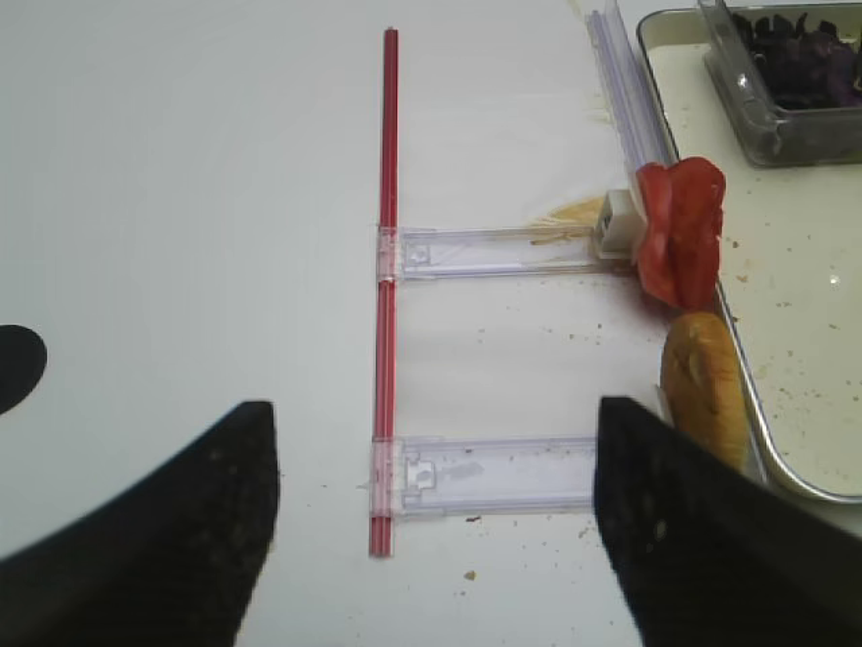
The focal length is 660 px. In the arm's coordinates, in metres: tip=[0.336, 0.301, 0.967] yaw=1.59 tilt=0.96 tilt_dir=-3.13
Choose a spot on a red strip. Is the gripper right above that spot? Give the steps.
Red strip: pixel (384, 380)
Spot straight below the gripper: (429, 619)
Error right in the image ≈ -0.024 m
Error up in the image ≈ 0.118 m
Image right, in the arm's axes = (cos(yaw), sin(yaw)) = (cos(1.59), sin(1.59)) = (-0.019, 1.000)
Image up, in the arm's axes = (-sin(yaw), cos(yaw)) = (-1.000, -0.019)
Move = error right × image right + error up × image up = -0.024 × (-0.019, 1.000) + 0.118 × (-1.000, -0.019) = (-0.118, -0.026) m
Goal = tip + move = (0.336, 0.301) + (-0.118, -0.026) = (0.218, 0.275) m
Distance to move = √((-0.118)² + (-0.026)²) = 0.121 m
Lined up (within 0.02 m)? 0.121 ≥ 0.02, so no
